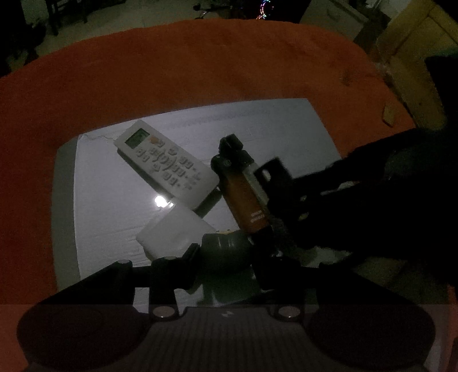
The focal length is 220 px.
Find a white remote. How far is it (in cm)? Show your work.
Position in the image: (164, 162)
Edges: (152, 179), (180, 146)
Size in pixels = sqrt((180 - 152)**2 + (179 - 146)**2) = 43 px
Real size ~ 4.6 cm
Depth = focal length * real size / size in pixels = 220 * 4.6 / 43 = 23.5 cm
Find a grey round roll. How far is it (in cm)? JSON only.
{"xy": [226, 243], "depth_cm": 13.7}
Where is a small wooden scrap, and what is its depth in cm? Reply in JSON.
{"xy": [389, 114], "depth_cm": 42.5}
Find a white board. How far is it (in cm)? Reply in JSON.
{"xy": [114, 211], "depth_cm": 21.4}
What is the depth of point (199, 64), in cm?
34.3
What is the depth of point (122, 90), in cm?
29.3
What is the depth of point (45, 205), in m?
0.207
